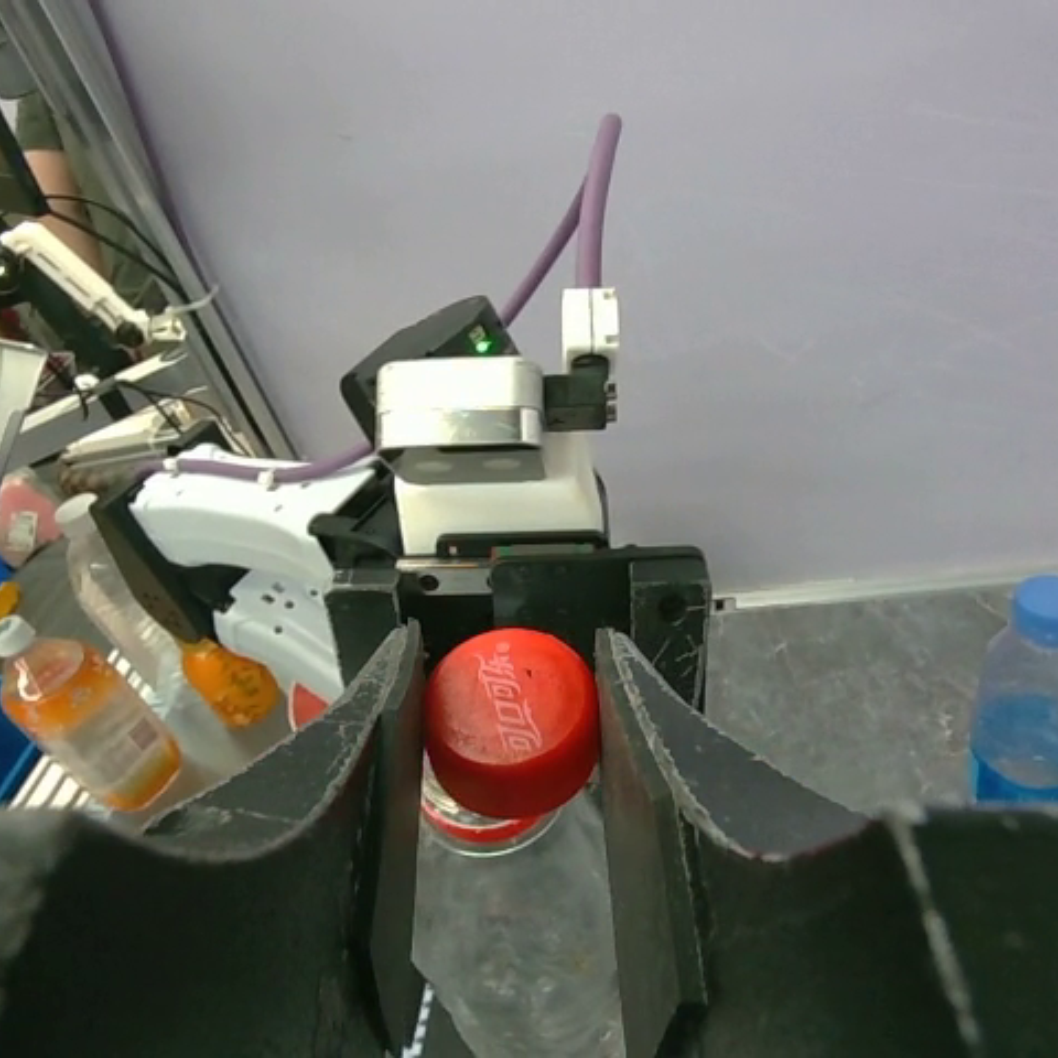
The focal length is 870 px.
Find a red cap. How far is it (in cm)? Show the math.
Pixel: (510, 717)
Edge pixels: (513, 627), (513, 821)
Size in the image = 821 − 627 = 194 px
Physical size ≈ 3.1 cm
Distance from the camera = focal length × physical size / size in the image = 870 × 3.1 / 194 = 13.9 cm
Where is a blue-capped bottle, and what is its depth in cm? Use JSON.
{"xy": [1034, 693], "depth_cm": 43.5}
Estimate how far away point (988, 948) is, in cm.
3.1
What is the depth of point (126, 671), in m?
0.911
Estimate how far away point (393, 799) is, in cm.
8.2
